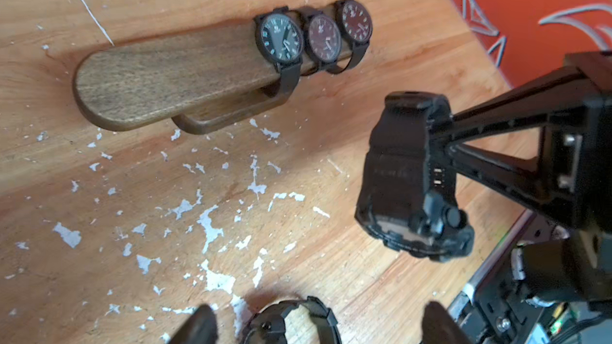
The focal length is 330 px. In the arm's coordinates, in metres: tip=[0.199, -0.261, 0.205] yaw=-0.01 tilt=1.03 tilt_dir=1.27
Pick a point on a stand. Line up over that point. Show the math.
Stand: at (175, 76)
Where the gripper would land: (208, 321)
Offset right in the picture ≈ -0.057 m
Offset up in the picture ≈ 0.138 m
Picture right, in the arm's axes = (cos(yaw), sin(yaw)) = (cos(-0.01), sin(-0.01)) = (1.000, -0.010)
Picture up, in the arm's axes = (-sin(yaw), cos(yaw)) = (0.010, 1.000)
Move = offset right × picture right + offset up × picture up = -0.057 × (1.000, -0.010) + 0.138 × (0.010, 1.000) = (-0.056, 0.139) m
Target = tip + move = (0.199, -0.261) + (-0.056, 0.139) = (0.143, -0.122) m
Length of the move = √((-0.056)² + 0.139²) = 0.150 m
Lined up before moving (within 0.02 m)? 0.150 ≥ 0.02, so no
